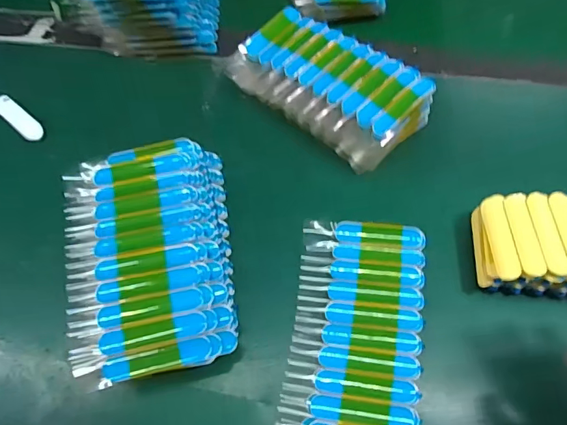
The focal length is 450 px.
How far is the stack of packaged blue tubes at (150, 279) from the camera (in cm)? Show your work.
Edge pixels: (152, 143), (152, 375)
True size ~ 15.7 cm
Apparent size = 375 - 143 = 232 px
Distance from the camera = focal length * true size / apparent size = 450 * 15.7 / 232 = 30.5 cm
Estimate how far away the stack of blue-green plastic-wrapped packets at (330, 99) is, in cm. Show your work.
Edge pixels: (259, 29), (409, 137)
True size ~ 15.2 cm
Apparent size = sqrt((409 - 259)**2 + (137 - 29)**2) = 185 px
Distance from the camera = focal length * true size / apparent size = 450 * 15.2 / 185 = 37.0 cm
